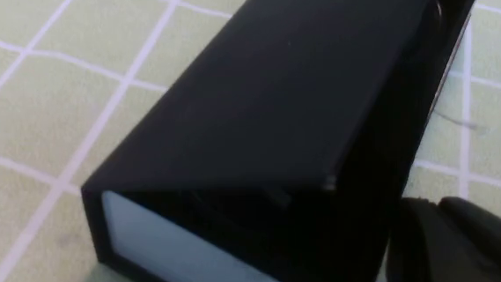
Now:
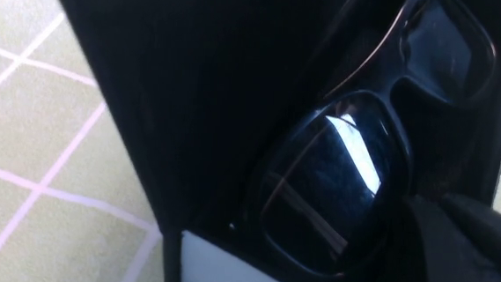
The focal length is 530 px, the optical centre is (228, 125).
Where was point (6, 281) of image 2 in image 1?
out of view
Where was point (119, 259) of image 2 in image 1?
[22, 212]
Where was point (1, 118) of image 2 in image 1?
out of view
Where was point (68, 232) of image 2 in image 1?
out of view
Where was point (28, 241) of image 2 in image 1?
out of view
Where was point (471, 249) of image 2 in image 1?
on the gripper
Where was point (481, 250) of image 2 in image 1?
on the gripper
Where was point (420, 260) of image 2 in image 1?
on the gripper
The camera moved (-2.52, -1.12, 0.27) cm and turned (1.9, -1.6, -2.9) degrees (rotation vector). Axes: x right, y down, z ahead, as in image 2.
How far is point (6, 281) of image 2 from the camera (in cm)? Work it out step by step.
Same point in image 1: out of view, so can't triangulate
Depth: about 14.6 cm
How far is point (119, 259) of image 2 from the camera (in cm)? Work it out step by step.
Same point in image 1: (22, 212)
Lens distortion: small
With the camera's turn undone = (22, 212) rotated by (-1.9, 1.6, 2.9) degrees = (33, 219)
Parallax in x = 33 - 119 = -86 px
Pixels from centre = 33 - 228 = -195 px
Depth = (focal length * move right - pixels from centre * move ahead) / parallax = (530 * (-2.52) - (-195) * 0.27) / (-86) = (-1335.6 - (-52.65)) / (-86) = -1282.95 / (-86) = 14.9 cm
